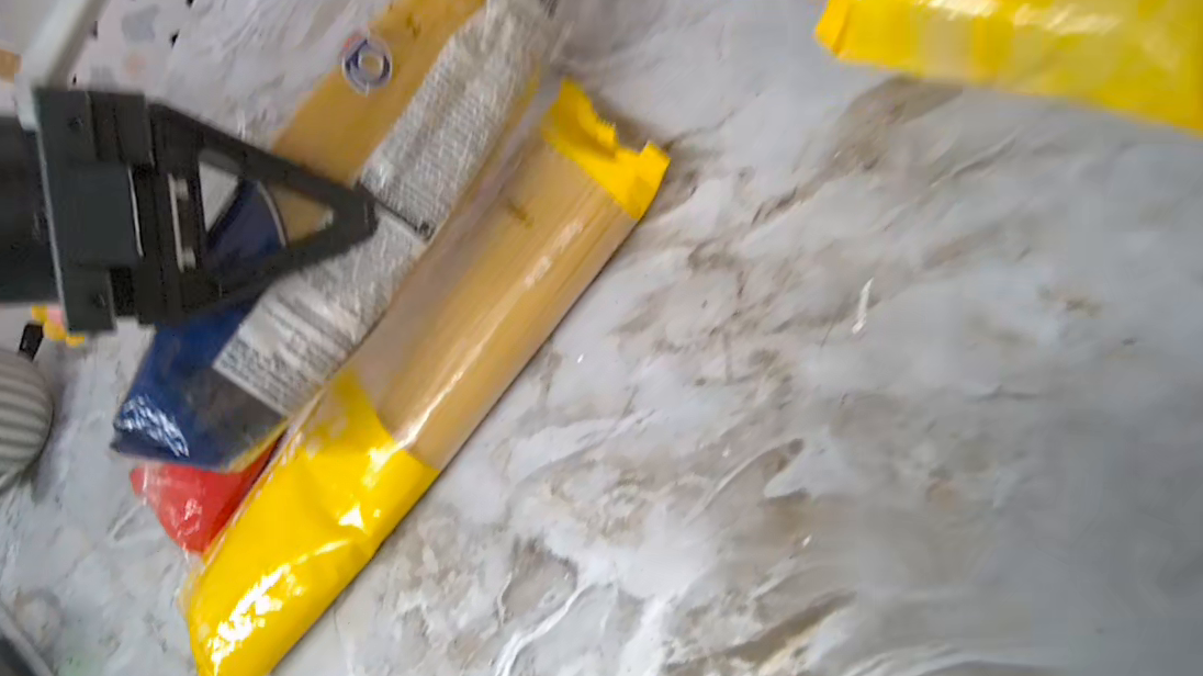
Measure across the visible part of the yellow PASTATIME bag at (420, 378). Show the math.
Real size ≈ 28.3 cm
Opposite edges: (197, 663), (614, 131)
Size in pixels = √((614 − 197)² + (663 − 131)²) = 676 px
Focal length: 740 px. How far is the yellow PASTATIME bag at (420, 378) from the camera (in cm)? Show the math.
Distance from the camera = focal length × real size ÷ size in pixels = 740 × 28.3 ÷ 676 = 31.0 cm
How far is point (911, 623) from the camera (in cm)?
21.6
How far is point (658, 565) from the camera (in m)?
0.263
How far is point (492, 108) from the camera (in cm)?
28.0
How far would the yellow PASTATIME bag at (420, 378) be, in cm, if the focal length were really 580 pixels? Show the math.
Distance from the camera = focal length × real size ÷ size in pixels = 580 × 28.3 ÷ 676 = 24.3 cm
